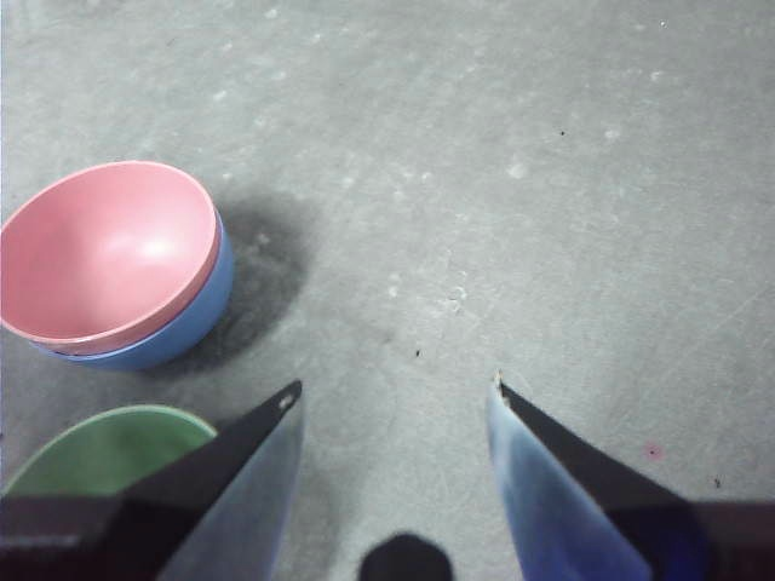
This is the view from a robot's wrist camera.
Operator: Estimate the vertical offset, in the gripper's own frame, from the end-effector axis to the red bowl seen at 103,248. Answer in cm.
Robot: You'd move 5.1 centimetres down.
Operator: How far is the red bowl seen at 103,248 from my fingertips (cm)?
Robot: approx 37.0 centimetres
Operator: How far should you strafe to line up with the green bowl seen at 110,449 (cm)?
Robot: It's 17.1 centimetres to the left.
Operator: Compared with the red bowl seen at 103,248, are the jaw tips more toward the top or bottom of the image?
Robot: The jaw tips are nearer the bottom of the image than the red bowl seen at 103,248.
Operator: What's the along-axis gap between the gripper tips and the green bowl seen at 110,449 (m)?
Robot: Approximately 0.156 metres.
